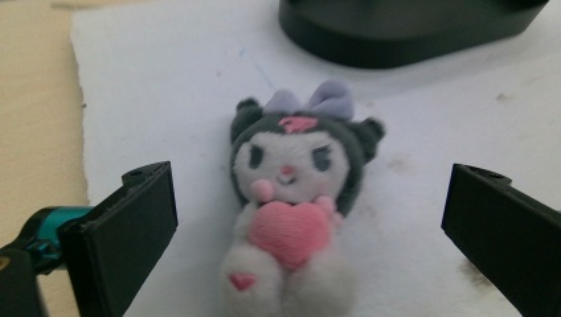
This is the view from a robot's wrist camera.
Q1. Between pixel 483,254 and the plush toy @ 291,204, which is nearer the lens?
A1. Pixel 483,254.

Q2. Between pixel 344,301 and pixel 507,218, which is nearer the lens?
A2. Pixel 507,218.

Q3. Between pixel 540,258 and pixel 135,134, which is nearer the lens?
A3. Pixel 540,258.

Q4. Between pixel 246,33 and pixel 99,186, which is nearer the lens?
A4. Pixel 99,186.

